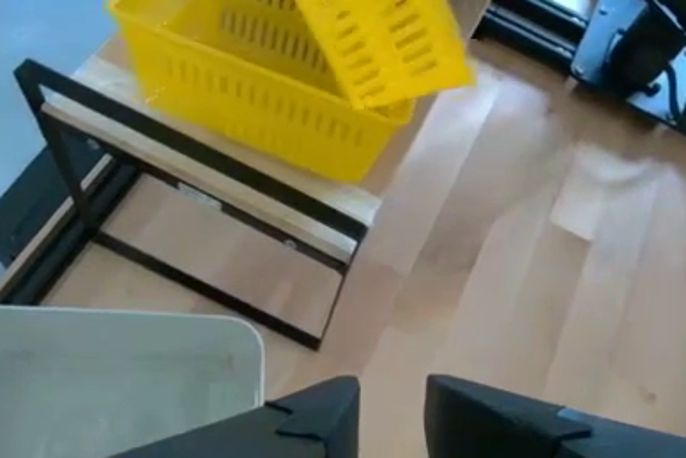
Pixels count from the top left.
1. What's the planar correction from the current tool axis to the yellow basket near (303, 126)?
3.0 cm left, 4.1 cm up.
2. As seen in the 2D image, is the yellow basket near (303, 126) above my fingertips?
Yes.
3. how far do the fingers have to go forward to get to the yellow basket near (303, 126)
20.7 cm.
